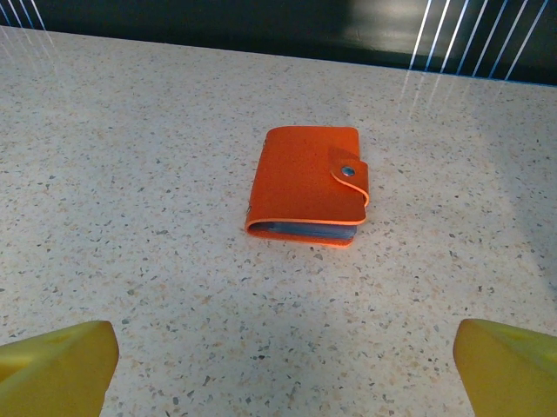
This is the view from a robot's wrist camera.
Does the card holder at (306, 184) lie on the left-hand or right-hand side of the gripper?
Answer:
right
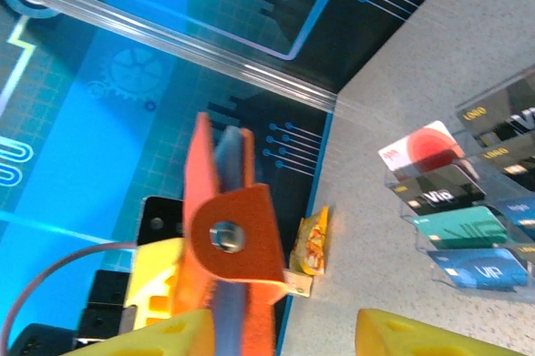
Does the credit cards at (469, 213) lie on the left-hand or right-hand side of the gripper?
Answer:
right
